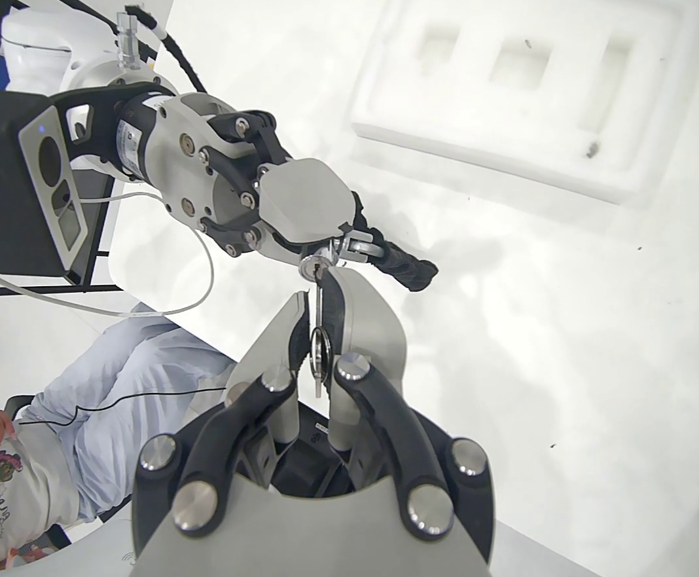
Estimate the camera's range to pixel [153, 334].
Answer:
29.1 inches
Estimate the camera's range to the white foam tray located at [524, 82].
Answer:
12.9 inches
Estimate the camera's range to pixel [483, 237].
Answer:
14.7 inches
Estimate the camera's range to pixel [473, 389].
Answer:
15.0 inches
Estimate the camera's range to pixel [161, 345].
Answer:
27.8 inches
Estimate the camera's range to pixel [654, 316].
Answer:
12.7 inches
